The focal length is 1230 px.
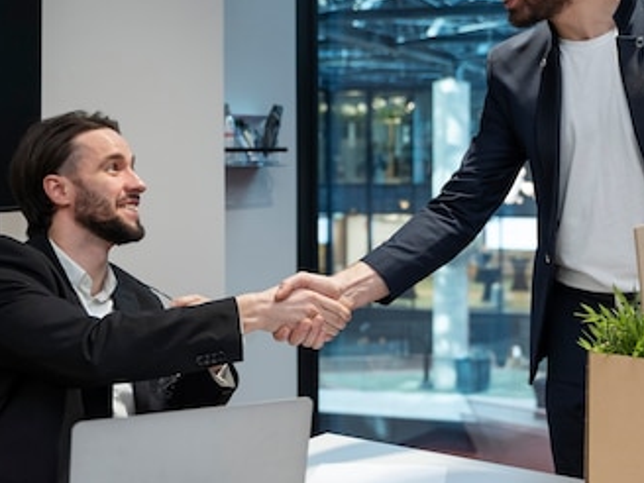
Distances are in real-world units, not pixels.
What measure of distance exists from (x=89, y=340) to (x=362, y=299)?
50 centimetres

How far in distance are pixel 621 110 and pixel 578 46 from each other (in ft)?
0.50

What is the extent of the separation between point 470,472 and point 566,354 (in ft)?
1.21

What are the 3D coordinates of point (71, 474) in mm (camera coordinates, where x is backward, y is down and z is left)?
(-1407, 260, 279)

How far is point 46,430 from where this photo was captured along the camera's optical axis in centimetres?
210

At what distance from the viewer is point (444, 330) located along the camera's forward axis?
13.6 feet

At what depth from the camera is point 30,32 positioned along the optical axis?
3.05m

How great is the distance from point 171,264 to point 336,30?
1160 mm

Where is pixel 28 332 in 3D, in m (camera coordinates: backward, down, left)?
(-2.02, 0.15, 0.47)

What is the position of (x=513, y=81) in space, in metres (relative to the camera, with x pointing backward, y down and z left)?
(-2.28, -0.30, -0.36)

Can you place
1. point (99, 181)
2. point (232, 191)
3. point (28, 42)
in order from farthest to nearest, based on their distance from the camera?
point (232, 191) > point (28, 42) > point (99, 181)

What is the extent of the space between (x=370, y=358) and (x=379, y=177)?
0.63 m

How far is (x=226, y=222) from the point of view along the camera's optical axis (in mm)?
4157

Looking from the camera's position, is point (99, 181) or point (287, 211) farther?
point (287, 211)

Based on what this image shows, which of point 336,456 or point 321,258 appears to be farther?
point 321,258

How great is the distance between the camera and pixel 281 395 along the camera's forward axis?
4.36 meters

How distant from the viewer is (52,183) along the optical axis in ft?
7.84

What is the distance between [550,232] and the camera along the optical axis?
2.19 metres

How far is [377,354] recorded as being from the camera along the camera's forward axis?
4295mm

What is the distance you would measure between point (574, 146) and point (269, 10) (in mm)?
2251

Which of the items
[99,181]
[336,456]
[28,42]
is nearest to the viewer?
[336,456]

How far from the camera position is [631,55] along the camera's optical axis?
2154mm

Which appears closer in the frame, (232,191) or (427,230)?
(427,230)
